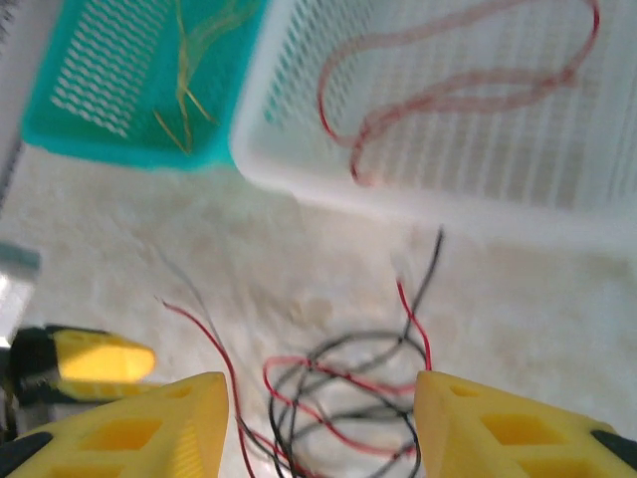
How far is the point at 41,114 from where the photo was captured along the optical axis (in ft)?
1.261

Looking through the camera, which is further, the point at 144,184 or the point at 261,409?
the point at 144,184

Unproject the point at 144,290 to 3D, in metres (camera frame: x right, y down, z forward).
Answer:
(-0.184, 0.050, 0.412)

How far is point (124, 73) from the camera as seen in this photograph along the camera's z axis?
442mm

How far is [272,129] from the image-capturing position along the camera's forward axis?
280 mm

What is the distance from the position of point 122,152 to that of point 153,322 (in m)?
0.177

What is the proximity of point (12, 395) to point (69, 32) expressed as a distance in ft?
1.213

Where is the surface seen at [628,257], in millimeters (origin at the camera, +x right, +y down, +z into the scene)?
(201, 9, 251)

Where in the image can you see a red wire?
(448, 90)

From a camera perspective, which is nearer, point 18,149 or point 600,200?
point 600,200

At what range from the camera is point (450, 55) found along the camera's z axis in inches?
12.60

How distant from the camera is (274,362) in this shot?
1.101 ft

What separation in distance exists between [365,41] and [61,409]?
346 mm

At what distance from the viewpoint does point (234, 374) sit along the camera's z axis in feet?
1.145

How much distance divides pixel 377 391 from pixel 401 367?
26mm

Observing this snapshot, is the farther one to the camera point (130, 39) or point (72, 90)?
point (130, 39)

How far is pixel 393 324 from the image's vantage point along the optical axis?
302mm

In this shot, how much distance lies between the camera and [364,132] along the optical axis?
0.336m
